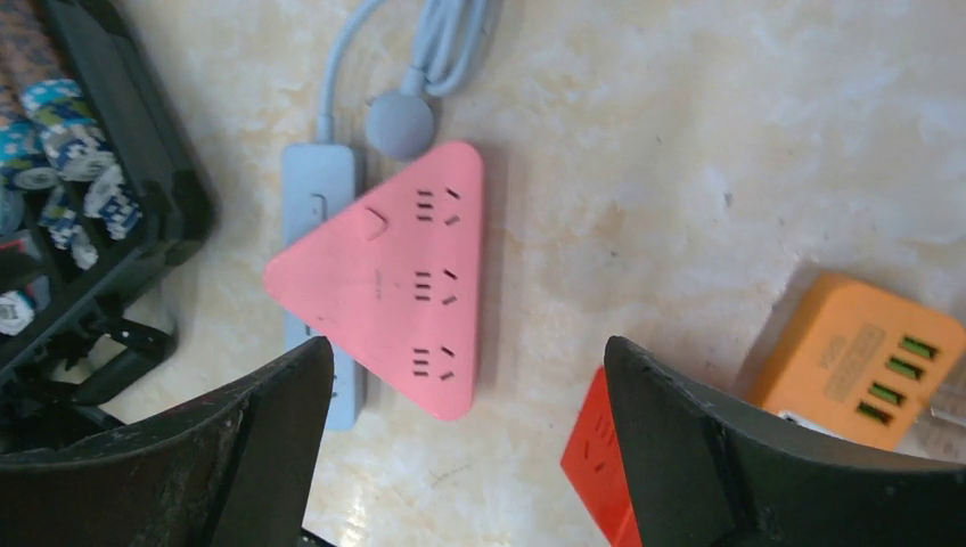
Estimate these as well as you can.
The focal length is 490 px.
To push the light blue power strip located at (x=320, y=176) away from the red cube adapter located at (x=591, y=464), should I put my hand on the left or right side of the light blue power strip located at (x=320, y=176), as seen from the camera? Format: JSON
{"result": "right"}
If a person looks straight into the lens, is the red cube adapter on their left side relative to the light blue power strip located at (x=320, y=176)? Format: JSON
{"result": "yes"}
